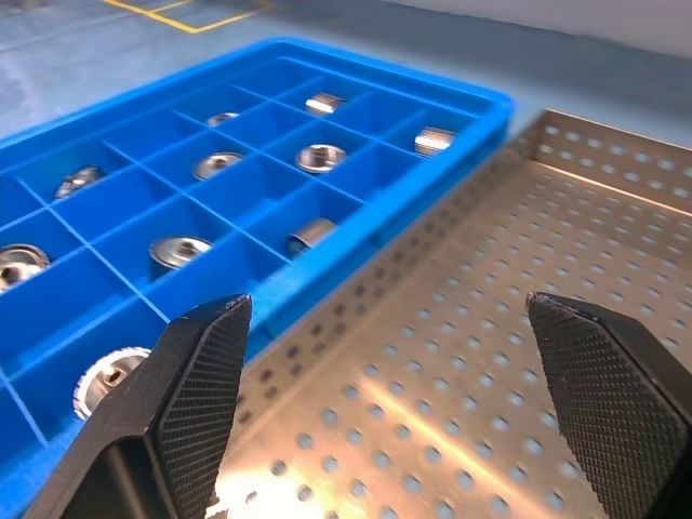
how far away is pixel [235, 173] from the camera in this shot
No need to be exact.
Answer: 274 millimeters
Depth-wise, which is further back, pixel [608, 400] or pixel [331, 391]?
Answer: Pixel [331, 391]
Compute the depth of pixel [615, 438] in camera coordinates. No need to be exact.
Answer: 71 millimeters
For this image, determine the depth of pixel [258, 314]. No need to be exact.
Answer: 172 millimeters
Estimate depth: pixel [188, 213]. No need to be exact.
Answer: 258 millimeters
